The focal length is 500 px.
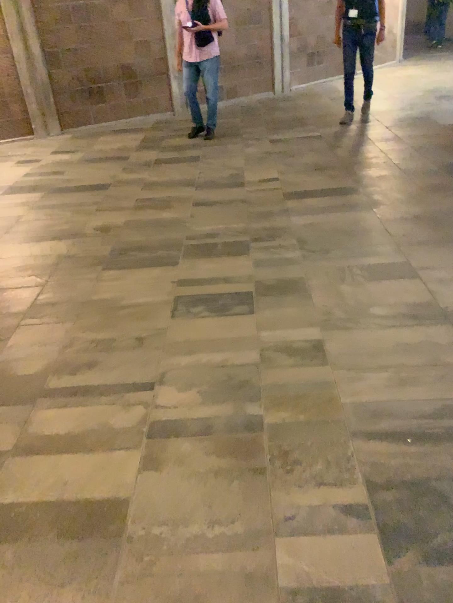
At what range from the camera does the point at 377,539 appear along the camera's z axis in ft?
4.81

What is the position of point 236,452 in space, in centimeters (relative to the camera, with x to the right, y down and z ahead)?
(4, 56, 180)

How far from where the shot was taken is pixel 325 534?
1.49 m

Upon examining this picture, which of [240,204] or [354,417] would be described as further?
[240,204]

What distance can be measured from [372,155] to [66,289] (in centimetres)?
334

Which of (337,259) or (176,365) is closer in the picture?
(176,365)

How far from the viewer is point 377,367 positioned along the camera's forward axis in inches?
84.1

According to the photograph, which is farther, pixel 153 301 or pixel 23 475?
pixel 153 301

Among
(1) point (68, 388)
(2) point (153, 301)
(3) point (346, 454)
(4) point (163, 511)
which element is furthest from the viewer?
(2) point (153, 301)

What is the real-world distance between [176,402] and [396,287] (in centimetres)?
138

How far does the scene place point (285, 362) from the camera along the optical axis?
223cm

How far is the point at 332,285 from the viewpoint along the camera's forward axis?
2783mm

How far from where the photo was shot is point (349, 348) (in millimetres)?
2270

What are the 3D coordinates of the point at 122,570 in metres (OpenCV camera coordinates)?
(-0.30, 0.79, 1.45)

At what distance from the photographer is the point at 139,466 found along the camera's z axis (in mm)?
1779

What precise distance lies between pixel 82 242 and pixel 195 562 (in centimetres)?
263

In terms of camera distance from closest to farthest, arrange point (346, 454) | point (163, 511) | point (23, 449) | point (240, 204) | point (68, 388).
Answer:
point (163, 511)
point (346, 454)
point (23, 449)
point (68, 388)
point (240, 204)

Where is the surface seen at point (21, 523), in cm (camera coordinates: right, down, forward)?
(-66, 74, 162)

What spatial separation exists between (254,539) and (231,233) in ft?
7.73

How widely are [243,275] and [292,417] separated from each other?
1.21 m

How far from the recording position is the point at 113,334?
254 cm

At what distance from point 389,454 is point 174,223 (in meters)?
2.51

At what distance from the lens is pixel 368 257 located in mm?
3049
